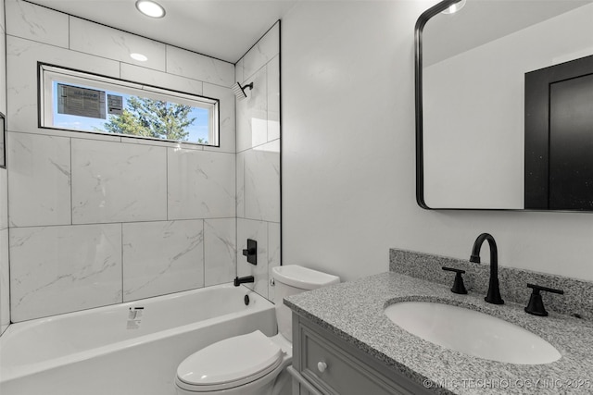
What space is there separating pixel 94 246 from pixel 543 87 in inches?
106

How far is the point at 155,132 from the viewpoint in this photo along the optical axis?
7.95 ft

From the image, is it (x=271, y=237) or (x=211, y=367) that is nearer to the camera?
(x=211, y=367)

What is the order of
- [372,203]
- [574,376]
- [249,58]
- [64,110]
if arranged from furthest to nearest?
1. [249,58]
2. [64,110]
3. [372,203]
4. [574,376]

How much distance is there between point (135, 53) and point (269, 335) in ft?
8.01

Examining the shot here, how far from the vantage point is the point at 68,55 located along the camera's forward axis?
79.5 inches

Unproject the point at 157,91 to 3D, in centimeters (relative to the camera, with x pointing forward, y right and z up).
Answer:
(239, -118, 91)

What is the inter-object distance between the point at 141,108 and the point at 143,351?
1865 millimetres

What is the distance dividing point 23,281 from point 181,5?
2.15m

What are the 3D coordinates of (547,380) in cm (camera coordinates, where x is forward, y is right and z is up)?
(52, 46, -34)

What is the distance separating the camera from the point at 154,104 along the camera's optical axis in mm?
2451

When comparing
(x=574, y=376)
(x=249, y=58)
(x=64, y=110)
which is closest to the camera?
(x=574, y=376)

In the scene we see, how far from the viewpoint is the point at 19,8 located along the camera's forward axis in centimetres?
187

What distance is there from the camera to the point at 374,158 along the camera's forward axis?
4.53ft

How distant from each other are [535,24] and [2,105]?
2743mm

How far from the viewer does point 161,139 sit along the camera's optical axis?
239 centimetres

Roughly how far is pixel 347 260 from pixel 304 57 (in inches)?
52.2

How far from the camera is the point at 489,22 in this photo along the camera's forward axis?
0.99 meters

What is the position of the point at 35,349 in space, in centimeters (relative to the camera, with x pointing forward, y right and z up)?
(177, -165, -96)

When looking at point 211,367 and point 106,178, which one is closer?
point 211,367

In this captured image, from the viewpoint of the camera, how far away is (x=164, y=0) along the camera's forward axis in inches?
73.4

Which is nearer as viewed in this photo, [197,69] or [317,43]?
[317,43]

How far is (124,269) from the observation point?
7.26 feet
